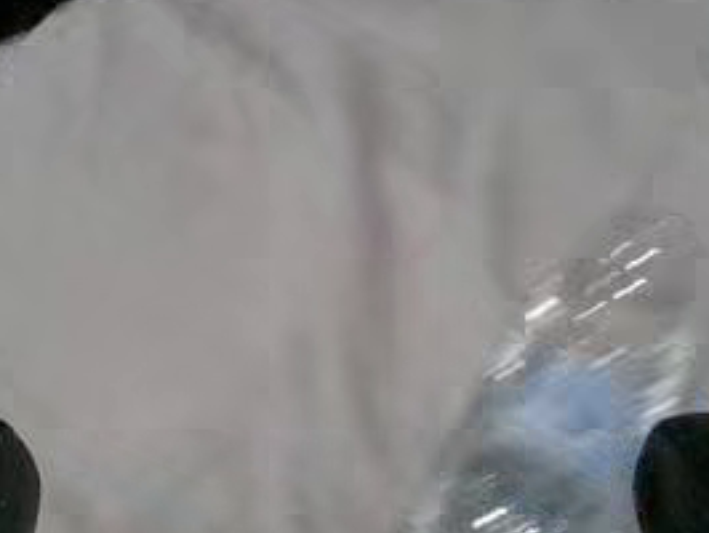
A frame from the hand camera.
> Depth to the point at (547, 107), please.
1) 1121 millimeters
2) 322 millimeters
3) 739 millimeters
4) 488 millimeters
4)
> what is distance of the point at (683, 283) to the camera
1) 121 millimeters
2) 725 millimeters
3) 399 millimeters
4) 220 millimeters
3)
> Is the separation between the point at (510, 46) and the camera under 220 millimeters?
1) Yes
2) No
2)
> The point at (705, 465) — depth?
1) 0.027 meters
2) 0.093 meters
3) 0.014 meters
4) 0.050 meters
2)
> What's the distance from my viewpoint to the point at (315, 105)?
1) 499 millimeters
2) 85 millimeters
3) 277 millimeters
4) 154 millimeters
1)
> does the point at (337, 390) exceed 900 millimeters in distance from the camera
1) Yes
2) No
2)
